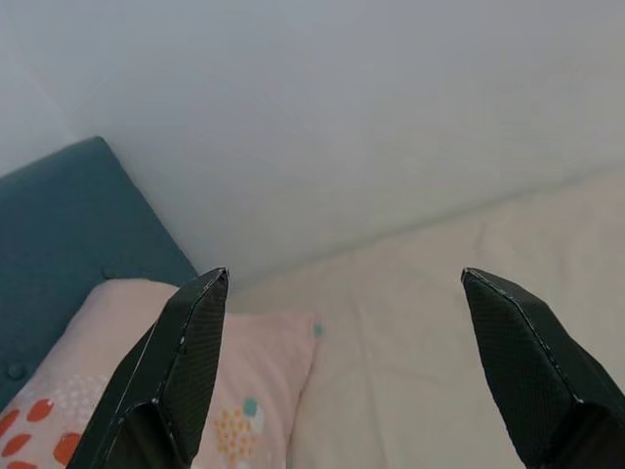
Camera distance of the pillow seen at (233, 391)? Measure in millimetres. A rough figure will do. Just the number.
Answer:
499
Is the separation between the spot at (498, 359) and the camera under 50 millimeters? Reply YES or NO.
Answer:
NO
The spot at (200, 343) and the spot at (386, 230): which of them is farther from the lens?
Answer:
spot at (386, 230)
